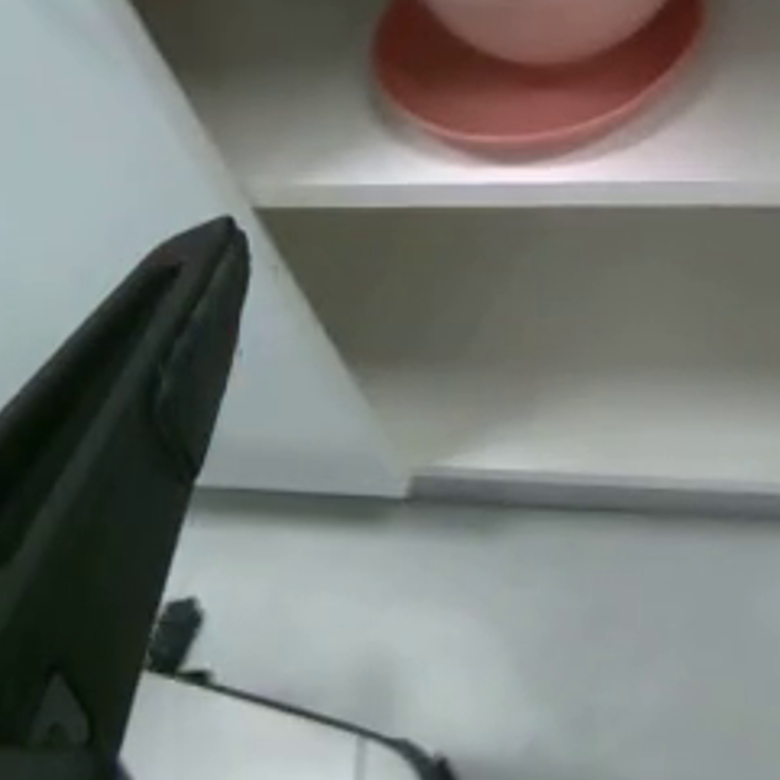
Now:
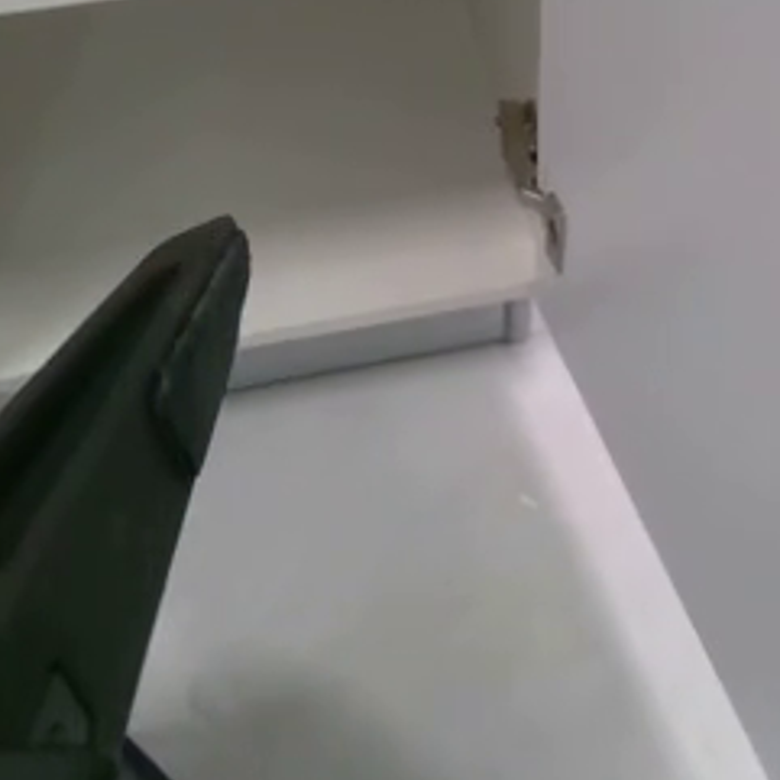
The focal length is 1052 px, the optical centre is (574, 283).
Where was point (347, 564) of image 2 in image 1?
[706, 715]
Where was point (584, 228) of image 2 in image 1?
out of view
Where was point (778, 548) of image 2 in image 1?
out of view
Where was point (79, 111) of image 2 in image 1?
[554, 231]
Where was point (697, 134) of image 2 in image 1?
out of view
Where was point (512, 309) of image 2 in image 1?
out of view
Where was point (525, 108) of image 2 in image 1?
out of view
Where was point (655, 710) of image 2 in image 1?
out of view
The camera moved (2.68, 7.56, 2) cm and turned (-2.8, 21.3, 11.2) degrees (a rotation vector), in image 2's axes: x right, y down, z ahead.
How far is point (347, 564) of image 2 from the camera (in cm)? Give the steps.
In image 1: (706, 715)
Lens distortion: small
With the camera's turn undone = (706, 715) rotated by (2.8, -21.3, -11.2) degrees = (390, 664)
Shift in y = 664 - 564 = 100 px
Pixels from centre = 664 - 283 = 381 px
Depth = (focal length · move down - pixels from centre · move ahead) / shift = (1052 · 7.56 - 381 · 2) / 100 = (7953.12 - 762) / 100 = 7191.12 / 100 = 71.9 cm
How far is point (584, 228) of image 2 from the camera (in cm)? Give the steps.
In image 1: out of view, so can't triangulate
Depth by eye ≈ 55.3 cm
